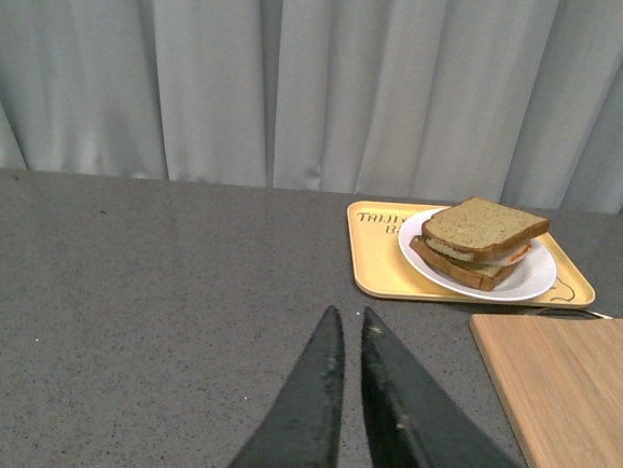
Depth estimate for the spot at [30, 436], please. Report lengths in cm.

34.7 cm or so.

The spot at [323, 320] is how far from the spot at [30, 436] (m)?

approx 0.379 m

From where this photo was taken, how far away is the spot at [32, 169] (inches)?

Close to 30.3 in.

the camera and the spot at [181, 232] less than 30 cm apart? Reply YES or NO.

NO

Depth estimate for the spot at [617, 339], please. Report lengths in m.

Estimated at 0.477 m.

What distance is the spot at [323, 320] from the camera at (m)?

Approximately 0.090 m.

